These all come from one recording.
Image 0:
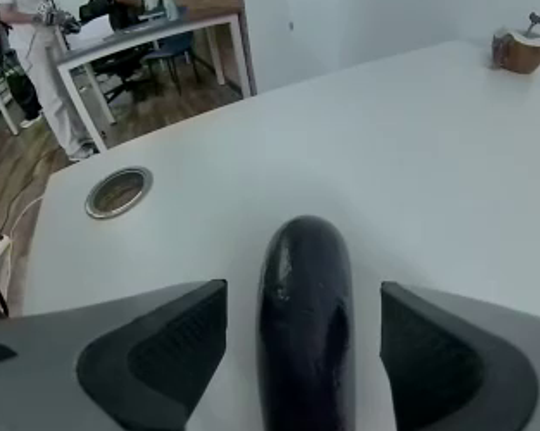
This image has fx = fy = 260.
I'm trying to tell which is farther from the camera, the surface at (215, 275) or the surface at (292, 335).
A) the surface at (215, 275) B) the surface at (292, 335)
A) the surface at (215, 275)
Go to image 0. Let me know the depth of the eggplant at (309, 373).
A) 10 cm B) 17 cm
A) 10 cm
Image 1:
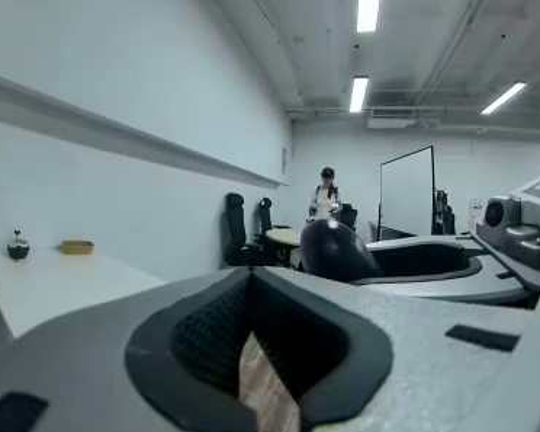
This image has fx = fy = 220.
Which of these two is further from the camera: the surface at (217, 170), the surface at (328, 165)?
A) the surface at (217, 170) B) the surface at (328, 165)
B) the surface at (328, 165)
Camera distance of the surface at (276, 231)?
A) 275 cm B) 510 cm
A) 275 cm
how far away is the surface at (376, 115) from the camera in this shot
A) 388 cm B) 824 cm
A) 388 cm
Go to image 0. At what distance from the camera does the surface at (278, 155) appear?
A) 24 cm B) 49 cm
A) 24 cm
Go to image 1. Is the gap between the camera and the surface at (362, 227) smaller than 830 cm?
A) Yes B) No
A) Yes
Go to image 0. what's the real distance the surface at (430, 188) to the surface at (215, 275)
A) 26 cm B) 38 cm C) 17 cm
C) 17 cm
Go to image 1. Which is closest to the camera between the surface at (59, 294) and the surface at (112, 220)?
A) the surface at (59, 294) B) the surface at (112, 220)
A) the surface at (59, 294)
